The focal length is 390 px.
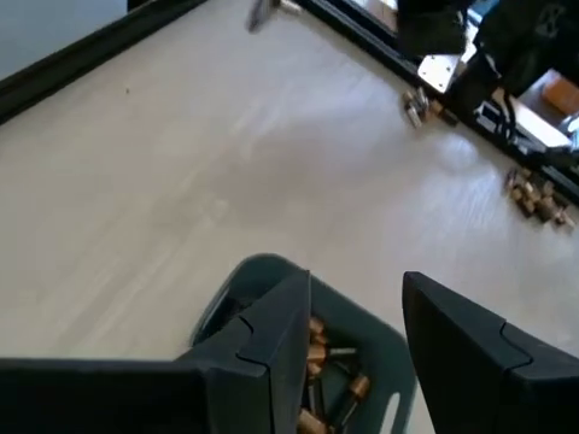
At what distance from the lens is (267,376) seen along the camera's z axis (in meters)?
0.061

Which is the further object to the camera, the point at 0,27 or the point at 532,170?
the point at 532,170

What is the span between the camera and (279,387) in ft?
0.232

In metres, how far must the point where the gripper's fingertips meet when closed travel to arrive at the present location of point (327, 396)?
0.224

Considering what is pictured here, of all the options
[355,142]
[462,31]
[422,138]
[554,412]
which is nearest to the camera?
[554,412]

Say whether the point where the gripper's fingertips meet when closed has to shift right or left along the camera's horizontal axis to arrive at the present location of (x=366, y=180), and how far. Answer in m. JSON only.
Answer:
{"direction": "right", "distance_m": 0.072}

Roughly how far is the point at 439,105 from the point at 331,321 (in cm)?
39.4

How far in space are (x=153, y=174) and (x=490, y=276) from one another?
378 mm

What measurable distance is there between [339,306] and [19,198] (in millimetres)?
253

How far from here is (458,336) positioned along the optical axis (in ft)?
0.220

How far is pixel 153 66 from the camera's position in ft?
1.340

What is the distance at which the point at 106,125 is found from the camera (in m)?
0.356

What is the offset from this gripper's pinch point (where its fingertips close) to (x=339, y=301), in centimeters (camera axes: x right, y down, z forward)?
(2.2, 4.4, 18.2)

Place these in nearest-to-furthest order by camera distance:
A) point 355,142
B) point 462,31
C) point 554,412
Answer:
point 554,412 → point 462,31 → point 355,142

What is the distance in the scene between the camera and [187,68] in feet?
1.392

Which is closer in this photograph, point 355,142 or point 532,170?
point 355,142

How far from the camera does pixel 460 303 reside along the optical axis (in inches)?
3.13

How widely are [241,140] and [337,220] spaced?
12.7cm

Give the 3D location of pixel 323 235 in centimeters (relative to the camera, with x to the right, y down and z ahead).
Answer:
(3.4, 1.8, 38.3)

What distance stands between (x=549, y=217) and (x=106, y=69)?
574 mm

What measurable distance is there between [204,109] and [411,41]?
21.2 centimetres

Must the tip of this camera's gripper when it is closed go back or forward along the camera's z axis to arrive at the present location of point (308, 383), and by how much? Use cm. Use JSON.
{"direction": "forward", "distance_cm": 18.1}

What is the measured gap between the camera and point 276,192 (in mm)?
387

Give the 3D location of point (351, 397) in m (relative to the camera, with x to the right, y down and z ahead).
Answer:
(0.048, 0.139, 0.297)

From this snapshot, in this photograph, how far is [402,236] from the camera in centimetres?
41.8

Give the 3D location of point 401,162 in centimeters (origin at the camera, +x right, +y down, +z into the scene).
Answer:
(13.9, -6.8, 47.9)

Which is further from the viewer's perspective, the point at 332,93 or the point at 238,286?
the point at 332,93
